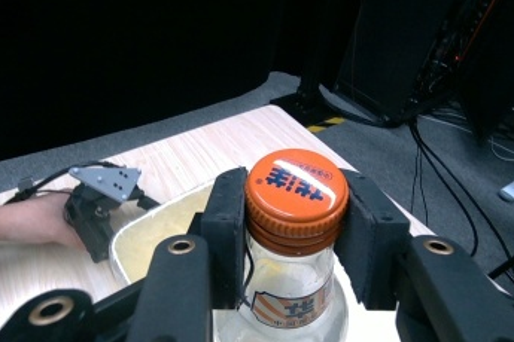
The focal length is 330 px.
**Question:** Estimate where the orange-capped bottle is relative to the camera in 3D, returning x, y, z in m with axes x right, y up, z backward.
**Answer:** (0.009, -0.044, -0.099)

